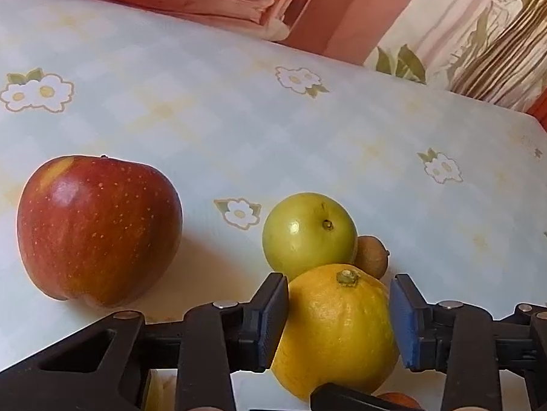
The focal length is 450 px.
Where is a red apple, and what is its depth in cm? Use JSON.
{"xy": [99, 223], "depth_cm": 14.0}
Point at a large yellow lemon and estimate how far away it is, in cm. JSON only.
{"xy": [338, 335], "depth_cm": 14.5}
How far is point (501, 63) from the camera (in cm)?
58.3
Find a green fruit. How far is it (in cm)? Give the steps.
Location: (308, 231)
Endpoints: (262, 246), (351, 220)
Span in the image = √((351 - 262)² + (246 - 220)²) = 93 px
True span ≈ 4.5 cm
Depth = focal length × true span / span in the image = 450 × 4.5 / 93 = 21.8 cm
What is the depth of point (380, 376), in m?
0.149
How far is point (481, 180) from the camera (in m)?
0.398
